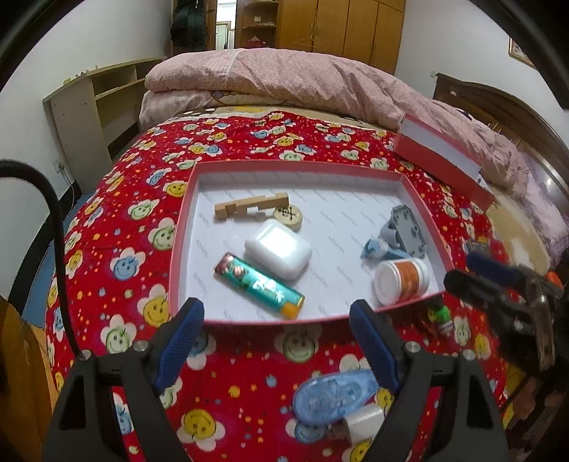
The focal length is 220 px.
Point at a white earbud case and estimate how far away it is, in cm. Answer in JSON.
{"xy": [279, 249], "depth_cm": 18.6}
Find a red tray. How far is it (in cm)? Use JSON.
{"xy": [185, 227], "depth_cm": 19.3}
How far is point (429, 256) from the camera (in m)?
0.223
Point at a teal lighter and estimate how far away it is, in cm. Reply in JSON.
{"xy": [260, 284], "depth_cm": 17.6}
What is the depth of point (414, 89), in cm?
172.4
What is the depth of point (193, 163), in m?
0.292
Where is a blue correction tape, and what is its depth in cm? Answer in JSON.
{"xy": [334, 395], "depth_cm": 13.4}
